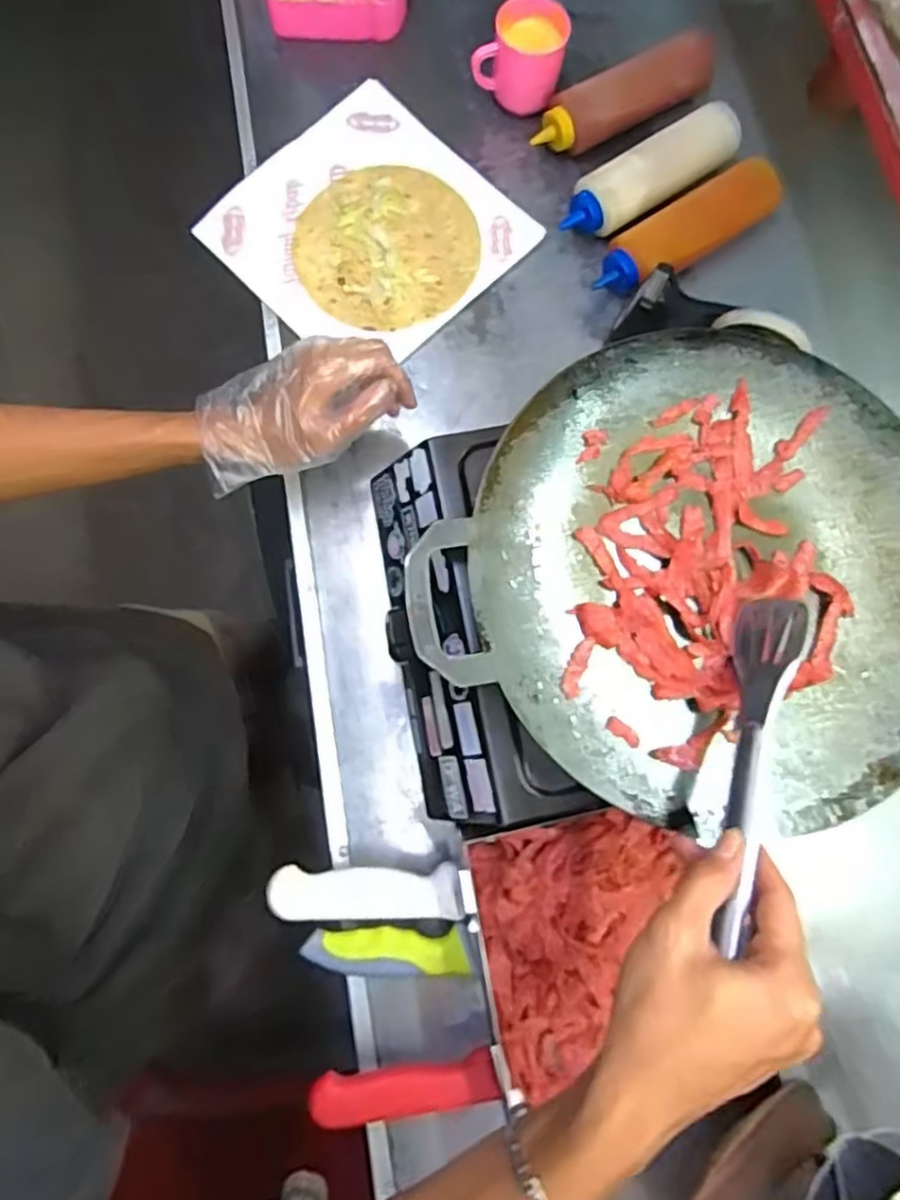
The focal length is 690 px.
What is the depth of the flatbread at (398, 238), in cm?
68.0
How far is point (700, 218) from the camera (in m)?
0.648
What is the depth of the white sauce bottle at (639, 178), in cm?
68.9
